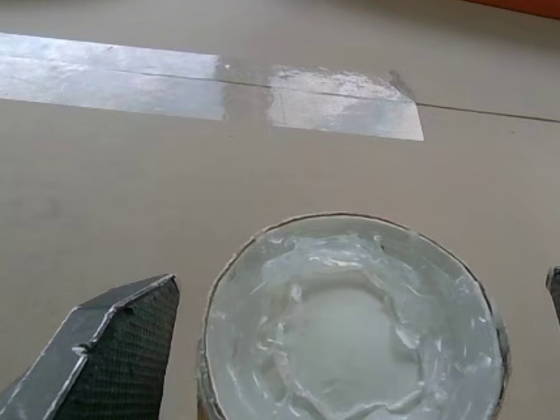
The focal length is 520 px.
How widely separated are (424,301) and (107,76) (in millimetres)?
208

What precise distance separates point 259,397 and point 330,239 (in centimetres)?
3.8

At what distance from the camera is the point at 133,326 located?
8.1 cm

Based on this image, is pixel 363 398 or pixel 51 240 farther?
pixel 51 240

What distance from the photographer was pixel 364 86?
267mm

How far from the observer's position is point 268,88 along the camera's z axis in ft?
0.85

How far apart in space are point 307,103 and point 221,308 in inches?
7.15

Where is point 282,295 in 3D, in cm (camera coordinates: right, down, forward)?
(0.0, 1.5, 9.2)

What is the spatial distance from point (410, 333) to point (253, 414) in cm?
3.2

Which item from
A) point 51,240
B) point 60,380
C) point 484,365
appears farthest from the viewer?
point 51,240

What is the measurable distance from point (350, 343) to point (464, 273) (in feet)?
0.09

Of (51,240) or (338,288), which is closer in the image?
(338,288)

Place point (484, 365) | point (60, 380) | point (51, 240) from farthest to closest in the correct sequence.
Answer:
point (51, 240) → point (484, 365) → point (60, 380)

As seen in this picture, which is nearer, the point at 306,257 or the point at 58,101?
the point at 306,257

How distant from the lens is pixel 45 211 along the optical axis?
18.4 centimetres

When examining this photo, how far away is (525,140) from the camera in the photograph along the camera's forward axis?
242 mm

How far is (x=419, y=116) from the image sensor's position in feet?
0.82

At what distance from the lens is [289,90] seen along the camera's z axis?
0.26 meters

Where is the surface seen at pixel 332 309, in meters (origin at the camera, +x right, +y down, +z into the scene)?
(0.009, 0.018, 0.093)

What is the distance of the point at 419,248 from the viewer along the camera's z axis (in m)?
0.10

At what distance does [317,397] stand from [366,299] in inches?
0.96

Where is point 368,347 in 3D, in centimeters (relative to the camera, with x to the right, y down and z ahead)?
(1.5, 2.4, 8.8)

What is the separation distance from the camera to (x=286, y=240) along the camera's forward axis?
10.2cm
